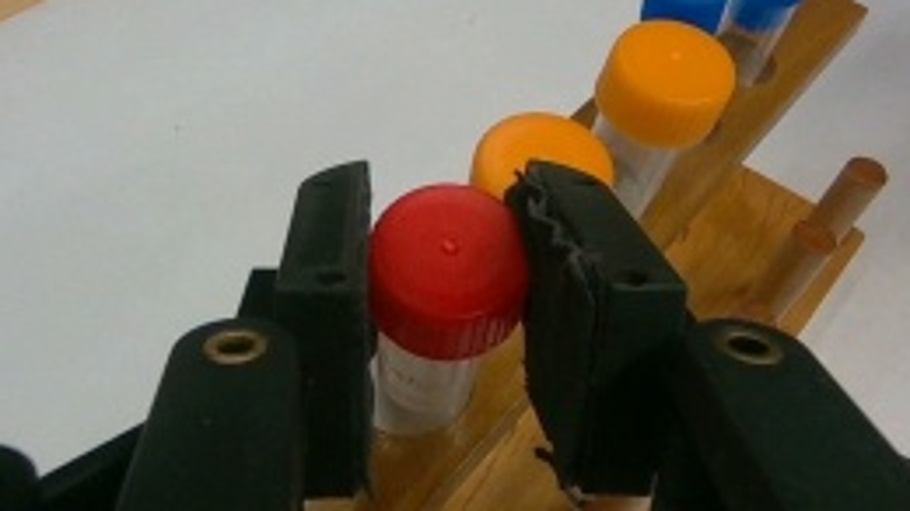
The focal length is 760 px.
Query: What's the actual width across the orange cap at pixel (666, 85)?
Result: That'd be about 0.020 meters.
